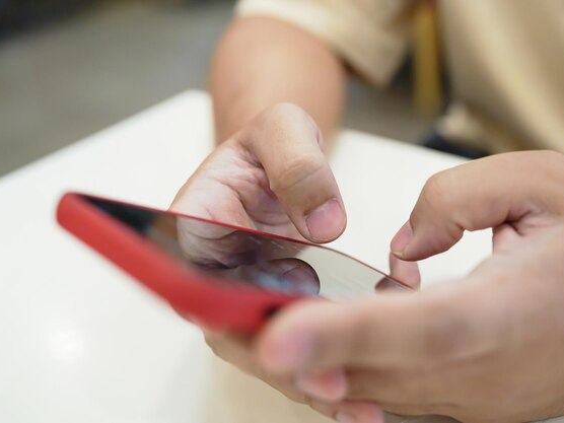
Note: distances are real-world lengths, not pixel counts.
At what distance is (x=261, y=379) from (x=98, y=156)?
298mm

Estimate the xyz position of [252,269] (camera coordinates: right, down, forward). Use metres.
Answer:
(-0.01, 0.02, 0.24)

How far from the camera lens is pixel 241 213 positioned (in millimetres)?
337

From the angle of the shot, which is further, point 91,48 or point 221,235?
point 91,48

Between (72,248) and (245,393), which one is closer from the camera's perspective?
(245,393)

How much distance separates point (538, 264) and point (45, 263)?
1.02 feet

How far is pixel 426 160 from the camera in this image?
47cm

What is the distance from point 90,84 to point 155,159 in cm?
143

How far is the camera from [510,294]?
0.66ft

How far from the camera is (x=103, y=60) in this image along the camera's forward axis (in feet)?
6.47

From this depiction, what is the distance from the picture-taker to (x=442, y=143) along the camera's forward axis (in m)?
0.60

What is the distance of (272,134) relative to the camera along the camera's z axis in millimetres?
320

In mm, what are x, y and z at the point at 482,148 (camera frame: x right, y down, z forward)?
(192, -60, 567)

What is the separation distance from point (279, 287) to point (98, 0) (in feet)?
8.36

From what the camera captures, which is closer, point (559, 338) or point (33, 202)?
point (559, 338)

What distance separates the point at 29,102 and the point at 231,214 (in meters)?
1.59

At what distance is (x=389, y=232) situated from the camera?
15.6 inches

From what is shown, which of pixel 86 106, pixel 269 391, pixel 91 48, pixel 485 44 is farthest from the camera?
pixel 91 48

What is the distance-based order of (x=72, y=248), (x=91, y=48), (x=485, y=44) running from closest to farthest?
(x=72, y=248) → (x=485, y=44) → (x=91, y=48)

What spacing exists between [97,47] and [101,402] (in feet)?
6.45

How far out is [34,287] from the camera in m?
0.38

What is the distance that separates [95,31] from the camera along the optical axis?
2210mm

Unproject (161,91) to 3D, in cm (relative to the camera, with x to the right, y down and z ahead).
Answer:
(-35, -35, 177)
